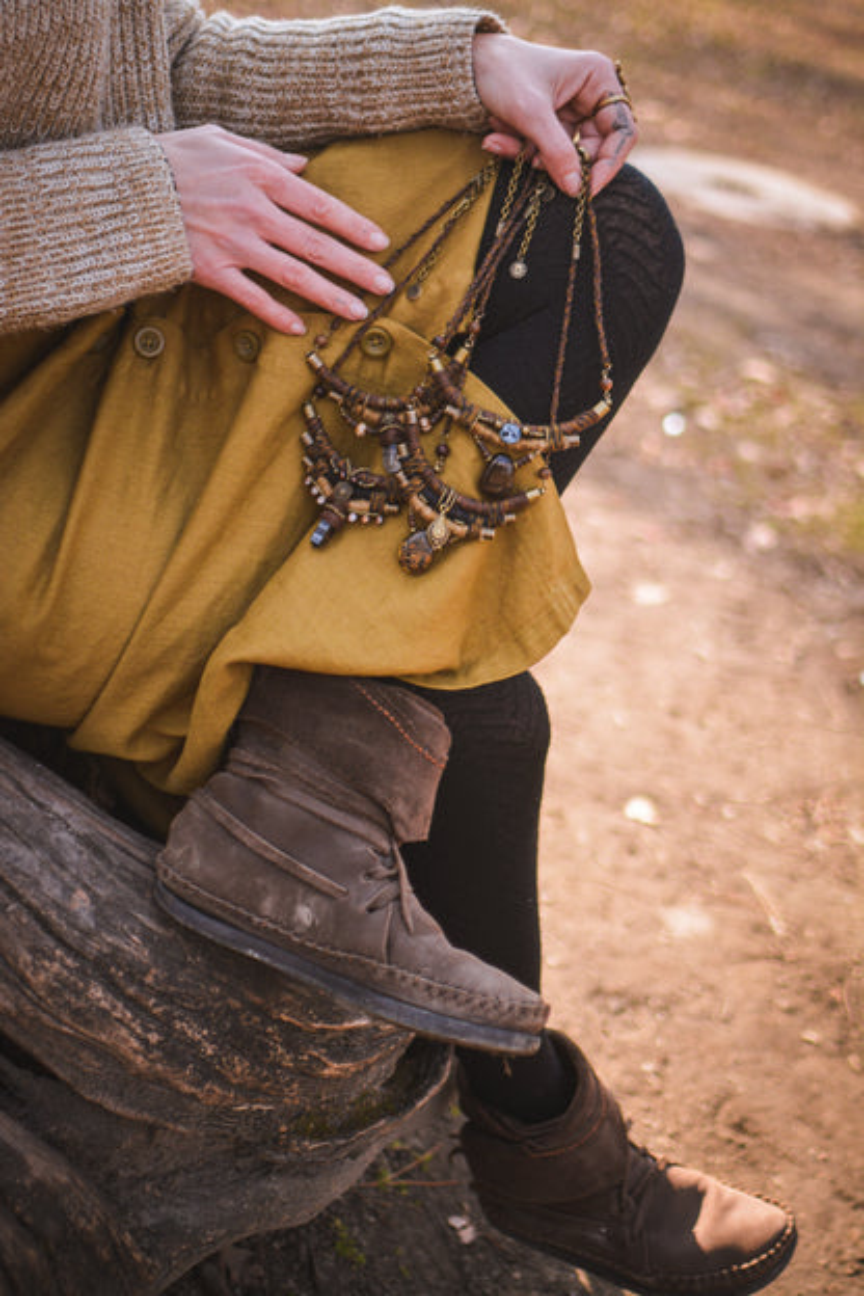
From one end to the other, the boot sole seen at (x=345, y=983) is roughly 25 cm.
